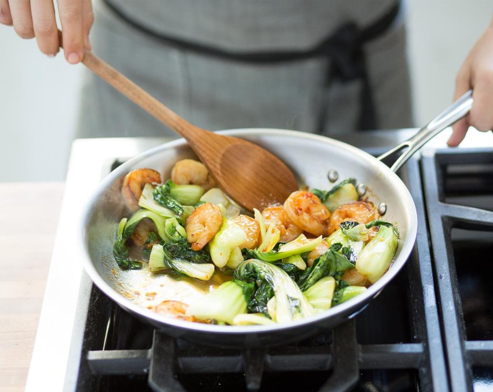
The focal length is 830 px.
distance camera the cooked shrimp at x=175, y=310
Give it in centimetres. Return JSON.
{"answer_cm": 59.2}
Compare the depth of the wooden spoon and the pan rim; which is closer to the camera? Return JSON.
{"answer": "pan rim"}
What is the length of the pan rim at its widest or tallest, whichever is longer in centimetres? Return JSON.
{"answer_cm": 24.2}
Looking at the wooden spoon handle at x=137, y=94, how wide is it in centimetres? Return JSON.
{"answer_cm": 1.4}
The baby bok choy at x=285, y=249 — depth in centimetres? Return JSON.
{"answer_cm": 64.2}
